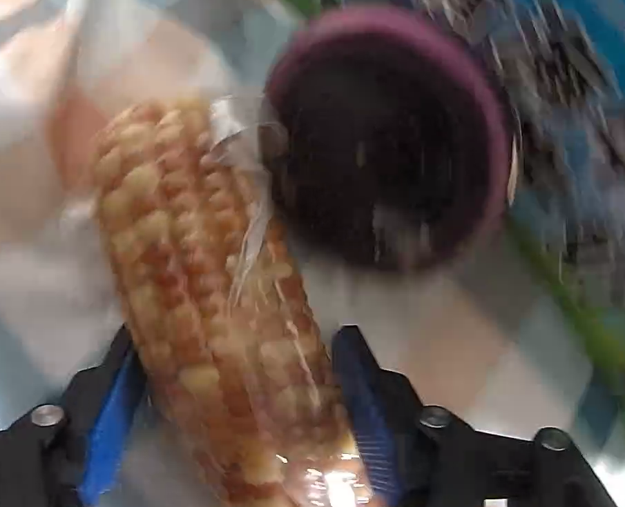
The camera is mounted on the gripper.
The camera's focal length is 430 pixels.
Operator: farther from camera: the spot at pixel 473,452 or the spot at pixel 11,290?
Robot: The spot at pixel 11,290
Operator: The spot at pixel 498,333 or the spot at pixel 311,396: which one is nearer the camera?
Robot: The spot at pixel 311,396
Operator: dist the spot at pixel 473,452 to the spot at pixel 59,183?
Robot: 14.8 cm
Operator: Quick one: depth of the spot at pixel 109,54?
Robot: 14.0 cm
